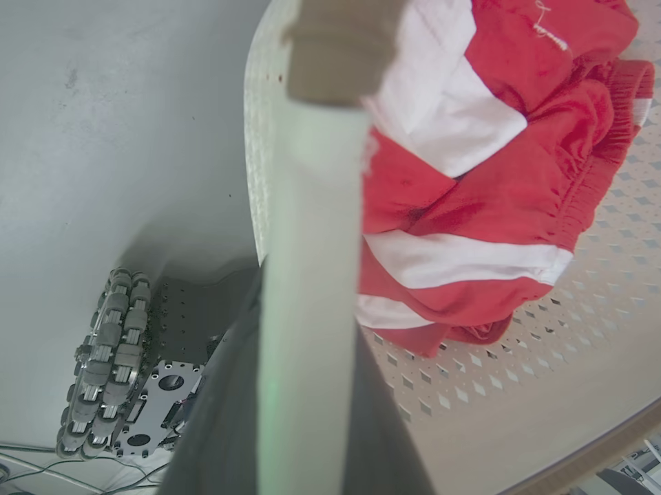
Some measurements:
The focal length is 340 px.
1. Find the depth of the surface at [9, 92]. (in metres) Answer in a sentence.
Along the camera's viewing axis, the surface at [9, 92] is 0.276 m out.
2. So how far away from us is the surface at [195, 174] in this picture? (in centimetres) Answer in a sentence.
Measured from the camera, the surface at [195, 174] is 37.5 cm away.
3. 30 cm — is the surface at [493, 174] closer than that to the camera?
Yes
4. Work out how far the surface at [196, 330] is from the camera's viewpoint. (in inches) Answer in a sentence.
The surface at [196, 330] lies at roughly 15.2 in from the camera.
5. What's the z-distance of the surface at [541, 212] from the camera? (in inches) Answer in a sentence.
Along the camera's viewing axis, the surface at [541, 212] is 7.6 in out.
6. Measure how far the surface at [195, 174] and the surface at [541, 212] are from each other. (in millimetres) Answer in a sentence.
The distance of the surface at [195, 174] from the surface at [541, 212] is about 333 mm.
